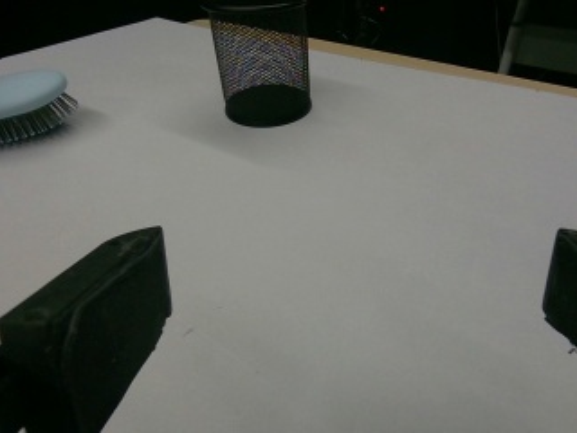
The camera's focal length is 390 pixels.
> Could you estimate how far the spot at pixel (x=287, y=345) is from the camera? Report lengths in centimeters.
18.6cm
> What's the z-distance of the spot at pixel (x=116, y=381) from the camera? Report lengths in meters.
0.068m
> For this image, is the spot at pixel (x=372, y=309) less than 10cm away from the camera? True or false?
false
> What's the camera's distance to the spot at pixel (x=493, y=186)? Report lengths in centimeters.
26.4cm
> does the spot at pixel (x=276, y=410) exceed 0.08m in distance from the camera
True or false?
true
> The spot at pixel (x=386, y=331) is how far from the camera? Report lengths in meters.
0.186m
